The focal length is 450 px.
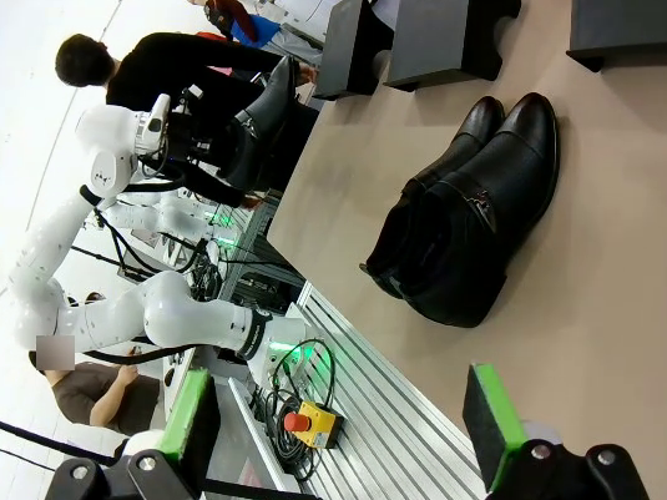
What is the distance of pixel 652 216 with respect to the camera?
1.026 ft

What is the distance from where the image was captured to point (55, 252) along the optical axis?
0.858 m

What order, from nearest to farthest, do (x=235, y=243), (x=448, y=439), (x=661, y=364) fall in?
(x=661, y=364) → (x=448, y=439) → (x=235, y=243)

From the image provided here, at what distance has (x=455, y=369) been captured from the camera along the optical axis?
462 millimetres

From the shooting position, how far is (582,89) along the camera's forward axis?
1.384 ft

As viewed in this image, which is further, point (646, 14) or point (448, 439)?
point (448, 439)

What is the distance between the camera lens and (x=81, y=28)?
3.311 m

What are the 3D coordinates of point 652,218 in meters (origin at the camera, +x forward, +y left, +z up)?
(0.313, -0.268, 0.027)

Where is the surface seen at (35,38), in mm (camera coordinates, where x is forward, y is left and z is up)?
(3168, 2706, 1950)

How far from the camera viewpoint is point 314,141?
45.64 inches

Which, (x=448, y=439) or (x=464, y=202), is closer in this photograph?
(x=464, y=202)

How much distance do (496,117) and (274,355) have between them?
757 millimetres

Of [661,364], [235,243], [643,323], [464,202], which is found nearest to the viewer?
[661,364]

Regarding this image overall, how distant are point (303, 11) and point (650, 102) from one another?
3833 mm

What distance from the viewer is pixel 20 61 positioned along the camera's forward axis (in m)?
3.183

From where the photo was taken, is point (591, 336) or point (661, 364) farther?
point (591, 336)

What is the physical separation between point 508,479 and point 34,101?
4.529m

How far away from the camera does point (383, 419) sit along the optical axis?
29.47 inches

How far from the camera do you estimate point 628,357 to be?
0.295m

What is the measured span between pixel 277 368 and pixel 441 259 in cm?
72.4

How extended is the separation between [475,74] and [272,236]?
0.757 meters

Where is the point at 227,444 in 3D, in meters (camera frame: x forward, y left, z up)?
(1.154, 0.293, -0.540)

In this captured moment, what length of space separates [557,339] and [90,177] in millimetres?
793
